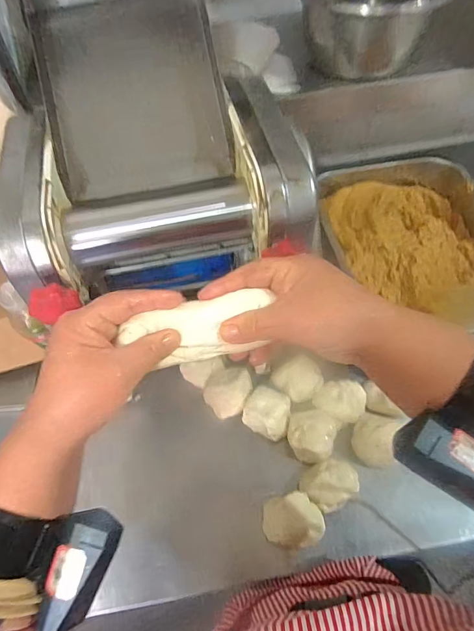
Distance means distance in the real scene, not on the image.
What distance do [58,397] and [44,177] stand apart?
228mm

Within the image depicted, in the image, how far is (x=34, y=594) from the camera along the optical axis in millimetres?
219

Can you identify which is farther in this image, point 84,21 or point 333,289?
point 84,21

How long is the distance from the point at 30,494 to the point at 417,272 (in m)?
0.571

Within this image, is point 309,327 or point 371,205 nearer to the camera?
point 309,327

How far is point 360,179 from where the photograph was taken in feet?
2.365

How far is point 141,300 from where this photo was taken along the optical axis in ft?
0.890

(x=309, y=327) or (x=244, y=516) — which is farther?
(x=244, y=516)

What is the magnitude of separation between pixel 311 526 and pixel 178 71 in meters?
0.557

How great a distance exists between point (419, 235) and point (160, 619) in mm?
1173

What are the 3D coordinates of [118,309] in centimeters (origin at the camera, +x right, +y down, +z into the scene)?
(-8.1, -0.3, 25.9)

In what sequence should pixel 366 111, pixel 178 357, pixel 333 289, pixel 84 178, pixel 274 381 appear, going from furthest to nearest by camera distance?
pixel 366 111, pixel 274 381, pixel 84 178, pixel 178 357, pixel 333 289

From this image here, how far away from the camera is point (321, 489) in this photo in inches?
19.62

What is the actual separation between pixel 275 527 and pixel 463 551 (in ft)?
0.775

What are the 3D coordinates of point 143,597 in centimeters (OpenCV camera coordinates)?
(-13.9, 41.9, 53.2)

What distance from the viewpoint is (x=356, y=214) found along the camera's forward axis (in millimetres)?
681

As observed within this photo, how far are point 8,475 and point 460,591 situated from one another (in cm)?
58.2

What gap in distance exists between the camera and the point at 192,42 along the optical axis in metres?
0.452

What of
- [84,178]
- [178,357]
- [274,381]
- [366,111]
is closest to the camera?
[178,357]

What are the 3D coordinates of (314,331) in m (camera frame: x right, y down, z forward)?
(0.052, 0.012, 0.268)

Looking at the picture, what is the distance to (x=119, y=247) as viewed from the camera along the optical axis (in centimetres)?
40.7

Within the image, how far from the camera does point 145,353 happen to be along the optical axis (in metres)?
0.263

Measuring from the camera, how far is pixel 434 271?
2.053 ft
